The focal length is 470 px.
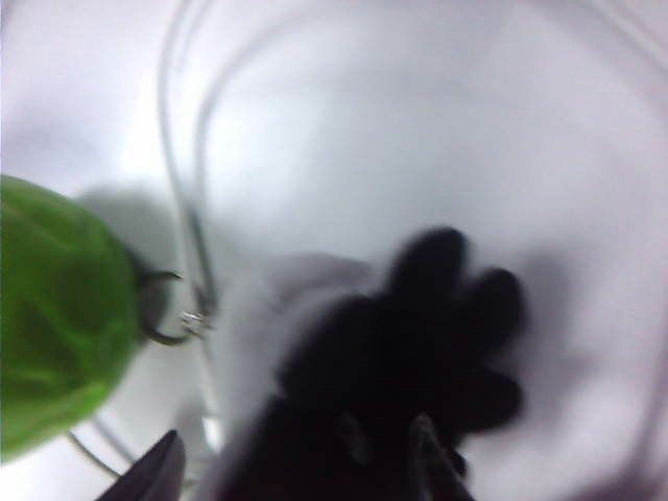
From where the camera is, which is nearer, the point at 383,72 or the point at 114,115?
the point at 383,72

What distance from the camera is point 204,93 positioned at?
14.8 centimetres

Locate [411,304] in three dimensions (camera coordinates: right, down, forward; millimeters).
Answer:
(20, 15, 132)

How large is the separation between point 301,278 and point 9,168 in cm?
11.5

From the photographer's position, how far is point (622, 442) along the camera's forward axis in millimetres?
128

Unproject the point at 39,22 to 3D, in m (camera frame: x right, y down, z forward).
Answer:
(-0.102, -0.077, 0.161)

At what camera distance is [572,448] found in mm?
132

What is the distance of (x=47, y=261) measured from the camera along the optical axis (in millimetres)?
112

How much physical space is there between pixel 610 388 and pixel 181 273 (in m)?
0.13

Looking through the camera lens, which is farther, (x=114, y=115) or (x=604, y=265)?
(x=114, y=115)

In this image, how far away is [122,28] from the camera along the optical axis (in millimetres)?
153

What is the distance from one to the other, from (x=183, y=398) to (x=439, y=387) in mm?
88

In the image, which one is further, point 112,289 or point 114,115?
point 114,115

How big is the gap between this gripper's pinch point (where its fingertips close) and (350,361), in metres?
0.03

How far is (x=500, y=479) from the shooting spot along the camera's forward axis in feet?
0.45

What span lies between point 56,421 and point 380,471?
0.08 metres

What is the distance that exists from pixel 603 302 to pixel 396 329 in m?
0.06

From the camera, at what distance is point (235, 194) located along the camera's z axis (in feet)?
0.49

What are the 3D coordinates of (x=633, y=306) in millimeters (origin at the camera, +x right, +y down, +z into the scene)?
(76, 15, 124)

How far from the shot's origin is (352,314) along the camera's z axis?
0.13m

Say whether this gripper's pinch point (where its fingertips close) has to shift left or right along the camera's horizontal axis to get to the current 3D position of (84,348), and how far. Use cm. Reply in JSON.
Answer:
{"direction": "left", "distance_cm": 5.5}

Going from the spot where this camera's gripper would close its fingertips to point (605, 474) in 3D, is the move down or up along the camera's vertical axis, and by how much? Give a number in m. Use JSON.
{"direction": "down", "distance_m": 0.025}

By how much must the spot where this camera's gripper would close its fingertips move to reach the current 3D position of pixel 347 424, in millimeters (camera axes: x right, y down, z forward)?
(11, 5, 19)

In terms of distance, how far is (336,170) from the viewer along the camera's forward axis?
0.461ft

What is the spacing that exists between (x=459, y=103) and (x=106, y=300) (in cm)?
10.8
